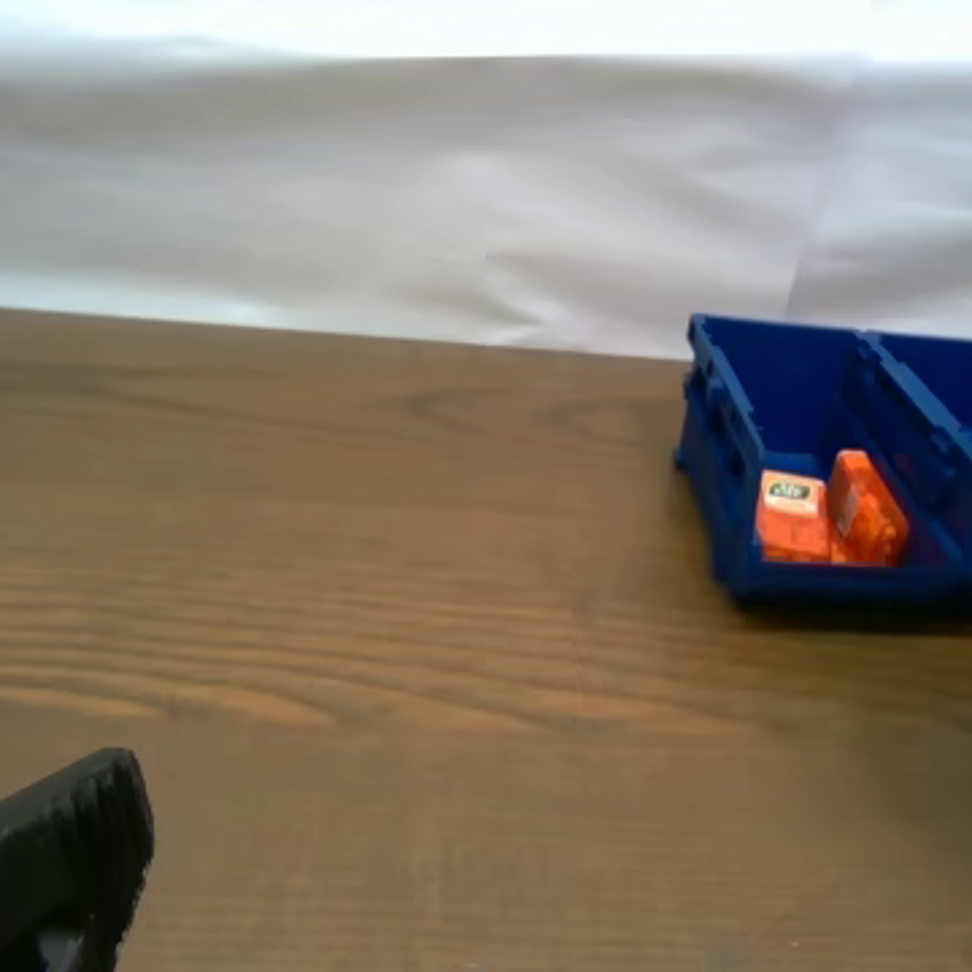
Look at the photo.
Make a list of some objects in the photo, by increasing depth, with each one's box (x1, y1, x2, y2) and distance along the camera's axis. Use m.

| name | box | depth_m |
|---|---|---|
| orange box | [829, 451, 910, 567] | 0.392 |
| orange box | [756, 470, 832, 562] | 0.402 |

